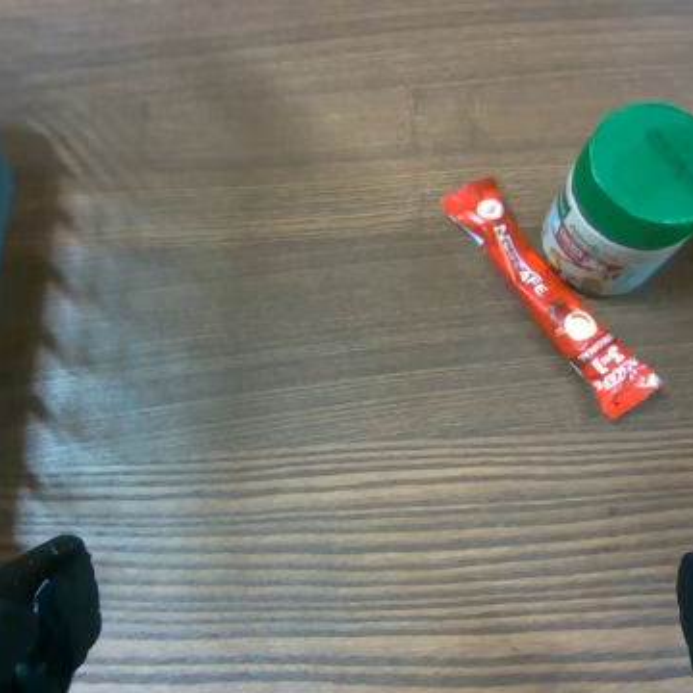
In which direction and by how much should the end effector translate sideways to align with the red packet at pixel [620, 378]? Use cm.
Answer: right by 11.6 cm
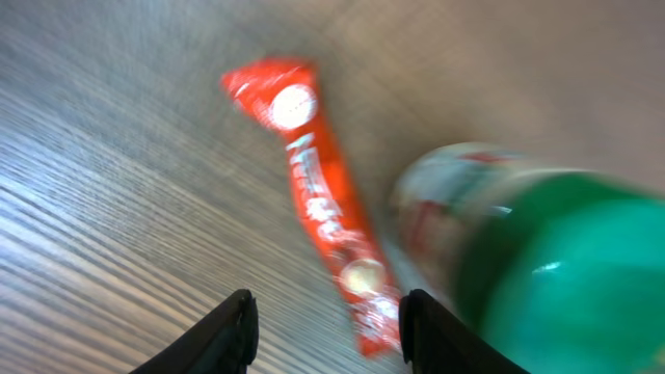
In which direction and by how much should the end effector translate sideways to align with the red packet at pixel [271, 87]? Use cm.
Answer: left by 2.4 cm
